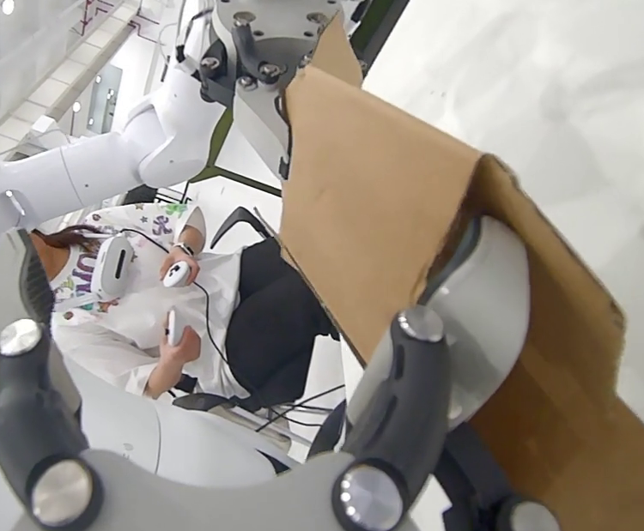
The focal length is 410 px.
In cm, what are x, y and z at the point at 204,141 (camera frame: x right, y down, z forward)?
(-13.7, -14.9, 45.9)

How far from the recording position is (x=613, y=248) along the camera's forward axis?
250 mm

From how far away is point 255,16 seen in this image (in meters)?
0.195

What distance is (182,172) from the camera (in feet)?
1.586

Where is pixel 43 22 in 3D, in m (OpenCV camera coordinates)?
(-3.961, -3.487, 4.782)

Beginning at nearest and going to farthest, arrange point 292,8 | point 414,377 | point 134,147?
1. point 414,377
2. point 292,8
3. point 134,147

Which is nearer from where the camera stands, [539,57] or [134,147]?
[539,57]

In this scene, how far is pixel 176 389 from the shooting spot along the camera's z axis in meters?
0.989

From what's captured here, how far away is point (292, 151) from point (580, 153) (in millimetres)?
215

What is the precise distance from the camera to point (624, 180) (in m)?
0.250

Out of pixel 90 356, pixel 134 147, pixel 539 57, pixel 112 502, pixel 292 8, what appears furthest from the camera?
pixel 90 356

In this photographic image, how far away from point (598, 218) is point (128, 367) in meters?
0.929

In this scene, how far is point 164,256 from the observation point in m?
0.974

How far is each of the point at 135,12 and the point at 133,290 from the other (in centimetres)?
656.0

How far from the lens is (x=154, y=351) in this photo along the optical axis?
96.0 cm

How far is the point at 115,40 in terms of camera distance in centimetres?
534.4

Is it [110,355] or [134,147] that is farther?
[110,355]

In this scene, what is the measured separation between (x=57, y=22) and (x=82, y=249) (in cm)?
631.1

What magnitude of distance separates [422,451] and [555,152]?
28.6 cm

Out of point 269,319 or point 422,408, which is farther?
point 269,319

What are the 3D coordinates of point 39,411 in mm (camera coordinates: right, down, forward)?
(-47, 25, 64)

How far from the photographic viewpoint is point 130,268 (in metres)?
0.935

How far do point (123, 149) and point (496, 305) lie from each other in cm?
50.0
